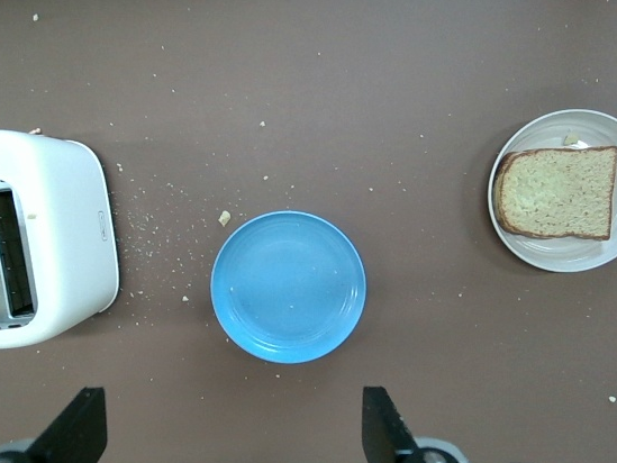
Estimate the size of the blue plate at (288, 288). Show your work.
Real span ≈ 19.6 cm
Opposite edges: (211, 287), (365, 287)
Apparent span = 365 − 211 = 154 px
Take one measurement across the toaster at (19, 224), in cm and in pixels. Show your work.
Real span ≈ 21.1 cm
Opposite edges: (1, 130), (43, 340)
Apparent span = √((43 − 1)² + (340 − 130)²) = 214 px
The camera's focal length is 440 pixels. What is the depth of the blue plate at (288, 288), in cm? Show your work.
Depth = focal length × real span ÷ apparent span = 440 × 19.6 ÷ 154 = 56.0 cm
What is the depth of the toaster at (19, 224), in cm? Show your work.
Depth = focal length × real span ÷ apparent span = 440 × 21.1 ÷ 214 = 43.4 cm
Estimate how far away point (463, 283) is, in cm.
56.4
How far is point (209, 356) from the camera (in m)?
0.593
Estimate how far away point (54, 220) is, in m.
0.437
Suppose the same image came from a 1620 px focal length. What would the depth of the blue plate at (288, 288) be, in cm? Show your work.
Depth = focal length × real span ÷ apparent span = 1620 × 19.6 ÷ 154 = 206.2 cm
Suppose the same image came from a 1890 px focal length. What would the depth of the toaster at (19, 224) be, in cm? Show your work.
Depth = focal length × real span ÷ apparent span = 1890 × 21.1 ÷ 214 = 186.4 cm
